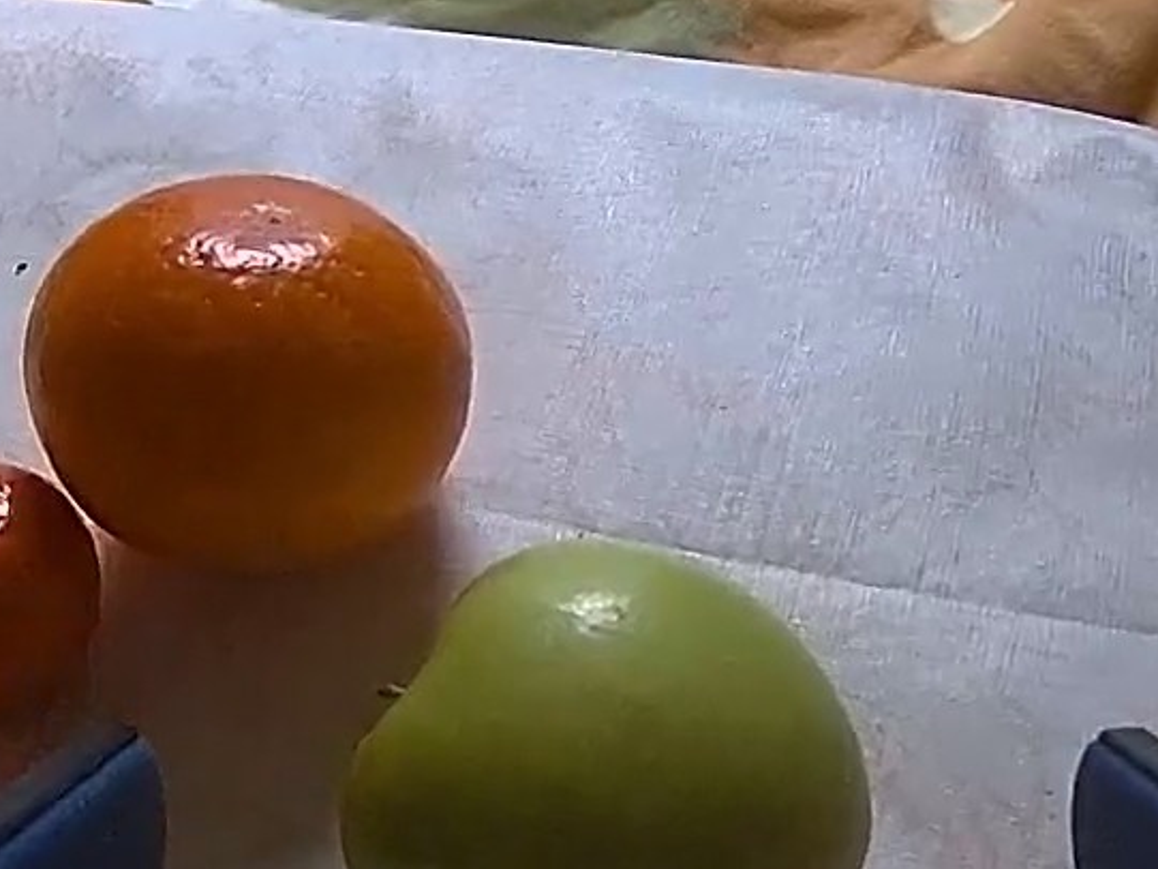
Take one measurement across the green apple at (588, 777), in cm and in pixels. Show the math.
True size: about 5.2 cm
Endpoints: (373, 727), (867, 842)
Apparent size = sqrt((867 - 373)^2 + (842 - 727)^2) = 507 px
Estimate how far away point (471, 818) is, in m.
0.150
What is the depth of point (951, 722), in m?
0.202
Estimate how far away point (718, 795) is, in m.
0.150
